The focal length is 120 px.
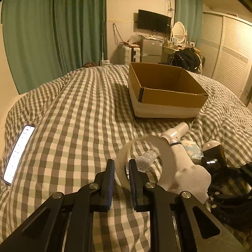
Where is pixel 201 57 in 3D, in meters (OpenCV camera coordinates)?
(1.717, -1.567, 1.957)

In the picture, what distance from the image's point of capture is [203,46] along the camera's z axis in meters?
1.97

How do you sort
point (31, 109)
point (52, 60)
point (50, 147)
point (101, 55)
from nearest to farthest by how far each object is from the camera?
point (50, 147) < point (31, 109) < point (52, 60) < point (101, 55)

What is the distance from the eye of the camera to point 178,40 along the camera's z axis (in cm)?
191.4

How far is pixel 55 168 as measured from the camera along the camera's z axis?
4.82 inches

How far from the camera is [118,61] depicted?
2.10 meters

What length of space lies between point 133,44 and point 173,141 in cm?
202.0

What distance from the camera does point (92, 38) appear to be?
175.4cm

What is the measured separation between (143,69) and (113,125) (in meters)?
0.26

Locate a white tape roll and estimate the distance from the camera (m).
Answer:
(144, 155), 0.205 m

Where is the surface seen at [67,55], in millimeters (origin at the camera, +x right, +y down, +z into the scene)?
(-1072, -1348, 1766)

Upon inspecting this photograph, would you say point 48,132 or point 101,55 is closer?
point 48,132

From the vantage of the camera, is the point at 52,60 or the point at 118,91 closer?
the point at 118,91

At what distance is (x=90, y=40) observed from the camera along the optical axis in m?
1.78

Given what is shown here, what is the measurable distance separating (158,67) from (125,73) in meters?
0.18

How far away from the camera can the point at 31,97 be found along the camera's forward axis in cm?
34.5

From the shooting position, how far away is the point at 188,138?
0.29m

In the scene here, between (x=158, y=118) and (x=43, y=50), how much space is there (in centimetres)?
153.7
